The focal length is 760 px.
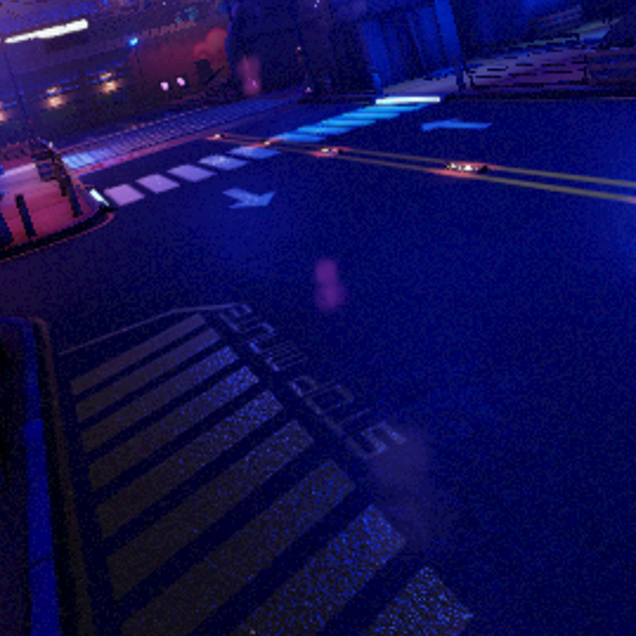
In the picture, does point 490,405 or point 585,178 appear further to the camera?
point 585,178

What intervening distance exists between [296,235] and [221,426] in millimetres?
5867

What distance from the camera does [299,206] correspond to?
46.9 ft

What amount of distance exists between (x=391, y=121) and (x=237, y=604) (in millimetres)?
18078

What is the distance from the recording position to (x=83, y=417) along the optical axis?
803 centimetres

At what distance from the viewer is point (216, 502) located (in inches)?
238

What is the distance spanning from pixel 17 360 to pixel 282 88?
39.2 m

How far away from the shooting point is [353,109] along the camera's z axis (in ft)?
85.9

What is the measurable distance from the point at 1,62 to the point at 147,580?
216 feet

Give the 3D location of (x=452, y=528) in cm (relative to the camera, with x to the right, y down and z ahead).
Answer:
(82, 124, 512)

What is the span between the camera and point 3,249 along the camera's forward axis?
56.1 feet

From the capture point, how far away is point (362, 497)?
563cm

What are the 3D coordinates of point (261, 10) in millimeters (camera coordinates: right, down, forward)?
(-3644, -19673, 45375)

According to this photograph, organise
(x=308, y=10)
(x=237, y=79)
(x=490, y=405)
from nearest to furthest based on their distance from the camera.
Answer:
1. (x=490, y=405)
2. (x=308, y=10)
3. (x=237, y=79)

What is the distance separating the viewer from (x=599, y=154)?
12.2 m

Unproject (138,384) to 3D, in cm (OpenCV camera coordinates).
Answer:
(-197, 65, 846)

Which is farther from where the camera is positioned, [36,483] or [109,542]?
[36,483]

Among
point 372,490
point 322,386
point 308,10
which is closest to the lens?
point 372,490

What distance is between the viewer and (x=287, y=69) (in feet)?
153

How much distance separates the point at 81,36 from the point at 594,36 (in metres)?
29.2

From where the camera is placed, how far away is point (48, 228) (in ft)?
59.8

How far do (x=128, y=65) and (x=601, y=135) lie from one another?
196ft

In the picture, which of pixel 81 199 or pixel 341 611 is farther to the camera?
pixel 81 199
